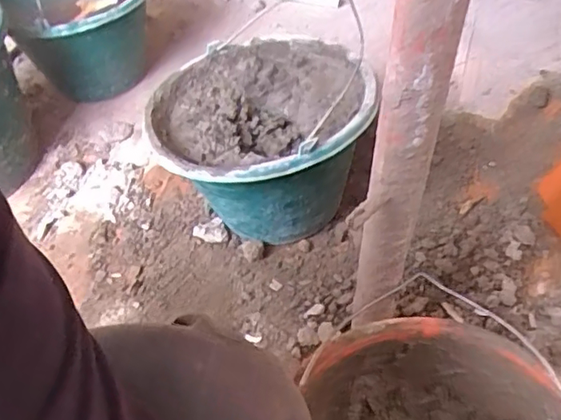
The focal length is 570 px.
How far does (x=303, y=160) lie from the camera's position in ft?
1.875

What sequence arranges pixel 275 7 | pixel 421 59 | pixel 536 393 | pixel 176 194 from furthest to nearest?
pixel 275 7
pixel 176 194
pixel 536 393
pixel 421 59

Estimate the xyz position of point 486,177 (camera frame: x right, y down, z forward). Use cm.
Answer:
(28.7, -4.5, 78.9)

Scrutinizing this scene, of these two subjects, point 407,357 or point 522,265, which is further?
point 522,265

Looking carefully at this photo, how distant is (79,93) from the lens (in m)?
0.974

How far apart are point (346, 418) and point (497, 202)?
406 millimetres

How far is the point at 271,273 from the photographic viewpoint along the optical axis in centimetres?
70.2

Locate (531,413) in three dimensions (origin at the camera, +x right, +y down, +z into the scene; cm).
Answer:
(19.4, 15.7, 43.8)

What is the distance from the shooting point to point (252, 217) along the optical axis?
0.667 meters

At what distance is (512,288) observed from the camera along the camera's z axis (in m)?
0.653

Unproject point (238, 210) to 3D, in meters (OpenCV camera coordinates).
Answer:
(-0.049, 0.000, 0.661)

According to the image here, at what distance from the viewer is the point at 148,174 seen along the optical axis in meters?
0.851

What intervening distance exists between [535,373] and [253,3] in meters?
0.929

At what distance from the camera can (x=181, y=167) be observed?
23.40 inches

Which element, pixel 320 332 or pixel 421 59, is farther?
pixel 320 332

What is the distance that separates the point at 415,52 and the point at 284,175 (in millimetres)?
258

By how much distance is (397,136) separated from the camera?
0.390 metres

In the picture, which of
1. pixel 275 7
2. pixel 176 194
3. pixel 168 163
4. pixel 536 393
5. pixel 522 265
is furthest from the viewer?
pixel 275 7

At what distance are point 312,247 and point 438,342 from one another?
29.5cm

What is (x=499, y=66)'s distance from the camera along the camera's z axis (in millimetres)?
978

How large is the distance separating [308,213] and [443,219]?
182 millimetres

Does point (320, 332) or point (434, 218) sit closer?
point (320, 332)

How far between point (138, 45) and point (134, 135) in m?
0.213
